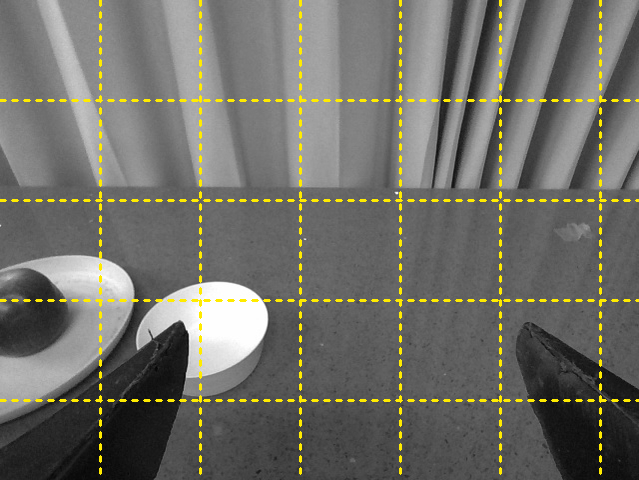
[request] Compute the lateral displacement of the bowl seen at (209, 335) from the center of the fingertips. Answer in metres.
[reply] left: 0.125
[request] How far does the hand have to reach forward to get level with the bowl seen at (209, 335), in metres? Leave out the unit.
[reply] 0.237
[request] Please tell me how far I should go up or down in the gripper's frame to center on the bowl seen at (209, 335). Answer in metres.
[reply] down: 0.221
